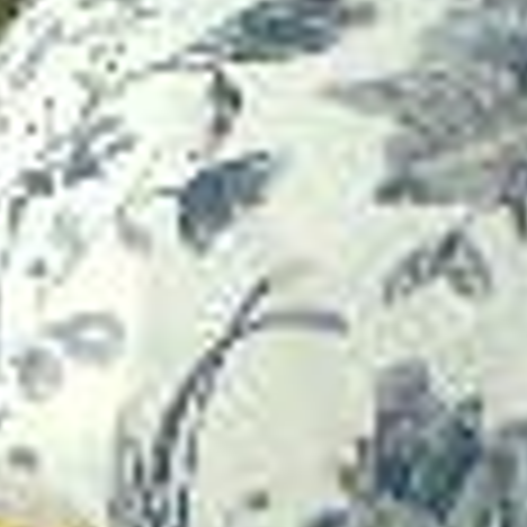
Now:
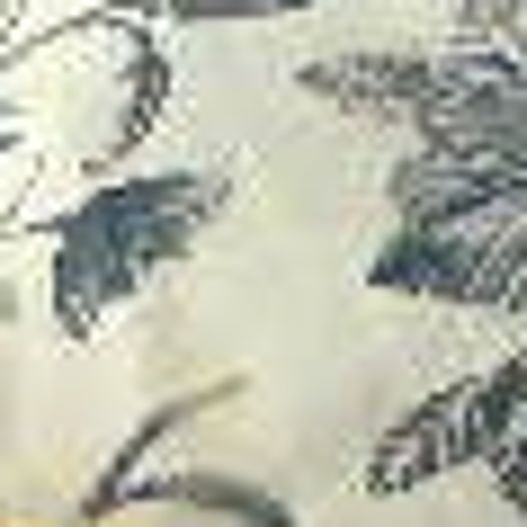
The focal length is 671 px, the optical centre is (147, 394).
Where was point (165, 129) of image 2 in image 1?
[241, 131]
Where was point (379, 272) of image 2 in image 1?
[378, 196]
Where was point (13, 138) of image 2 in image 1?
[131, 141]
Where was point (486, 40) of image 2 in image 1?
[434, 65]
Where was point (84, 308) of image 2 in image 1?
[203, 238]
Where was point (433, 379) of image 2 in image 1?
[413, 243]
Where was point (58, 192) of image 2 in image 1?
[171, 173]
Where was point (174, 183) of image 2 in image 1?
[252, 161]
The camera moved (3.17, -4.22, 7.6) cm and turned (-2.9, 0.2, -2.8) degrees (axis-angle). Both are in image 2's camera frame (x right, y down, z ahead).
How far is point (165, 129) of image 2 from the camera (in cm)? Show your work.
Match in image 1: (241, 131)
Lens distortion: too large to triangulate
Estimated depth ≈ 13.5 cm
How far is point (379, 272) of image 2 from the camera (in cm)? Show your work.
Match in image 1: (378, 196)
Lens distortion: too large to triangulate
Estimated depth ≈ 9.9 cm
